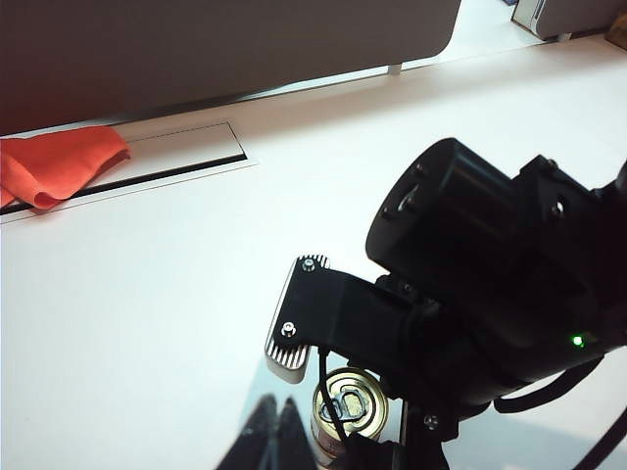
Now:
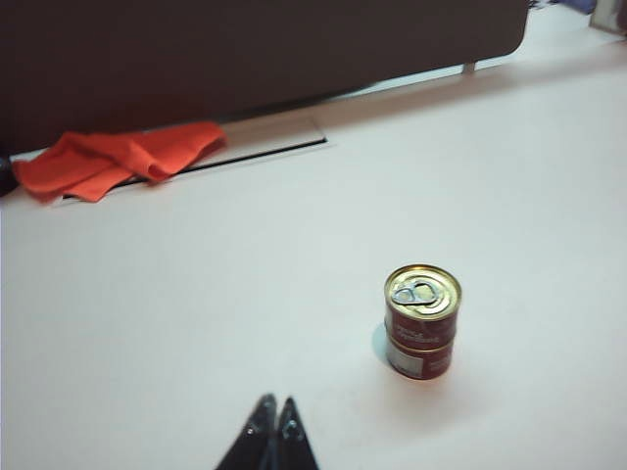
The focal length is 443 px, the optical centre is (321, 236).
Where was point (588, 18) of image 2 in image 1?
[510, 11]
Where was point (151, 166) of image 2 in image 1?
[38, 195]
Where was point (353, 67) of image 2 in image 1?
[274, 66]
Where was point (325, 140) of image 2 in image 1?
[245, 156]
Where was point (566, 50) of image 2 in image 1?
[489, 51]
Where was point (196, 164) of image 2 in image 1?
[94, 183]
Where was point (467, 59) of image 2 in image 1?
[395, 61]
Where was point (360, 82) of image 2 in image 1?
[282, 82]
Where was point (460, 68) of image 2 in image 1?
[386, 68]
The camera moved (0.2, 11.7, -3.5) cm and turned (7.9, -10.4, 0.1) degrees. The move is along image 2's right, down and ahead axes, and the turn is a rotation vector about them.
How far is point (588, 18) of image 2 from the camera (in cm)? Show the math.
In image 1: (510, 11)
Lens distortion: small
Corrected for the turn = (510, 11) rotated by (-7.9, 10.4, -0.1) degrees = (598, 65)
Parallax in y = 65 - 18 = 47 px
Pixels from centre = 65 - 236 = -171 px
Depth = (focal length * move down - pixels from centre * move ahead) / parallax = (443 * 11.7 - (-171) * (-3.5)) / 47 = (5183.1 - 598.5) / 47 = 4584.6 / 47 = 97.5 cm
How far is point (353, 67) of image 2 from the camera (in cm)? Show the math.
In image 1: (274, 66)
Lens distortion: small
Corrected for the turn = (274, 66) rotated by (-7.9, 10.4, -0.1) degrees = (355, 133)
Parallax in y = 133 - 67 = 66 px
Pixels from centre = 133 - 236 = -103 px
Depth = (focal length * move down - pixels from centre * move ahead) / parallax = (443 * 11.7 - (-103) * (-3.5)) / 66 = (5183.1 - 360.5) / 66 = 4822.6 / 66 = 73.1 cm
